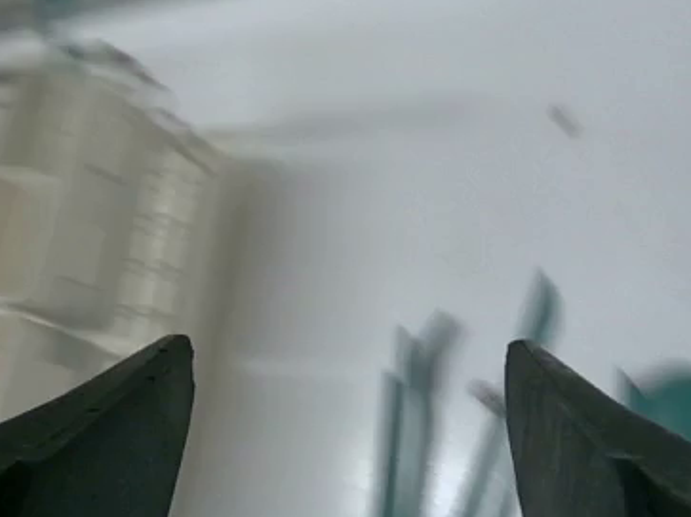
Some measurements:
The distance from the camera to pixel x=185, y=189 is forty-six centimetres.
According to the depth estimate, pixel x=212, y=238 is forty-eight centimetres from the camera.
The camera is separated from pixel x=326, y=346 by forty-seven centimetres.
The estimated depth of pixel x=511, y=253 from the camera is forty-three centimetres.
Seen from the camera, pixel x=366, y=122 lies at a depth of fifty-one centimetres.
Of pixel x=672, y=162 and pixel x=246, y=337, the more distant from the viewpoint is pixel x=246, y=337.
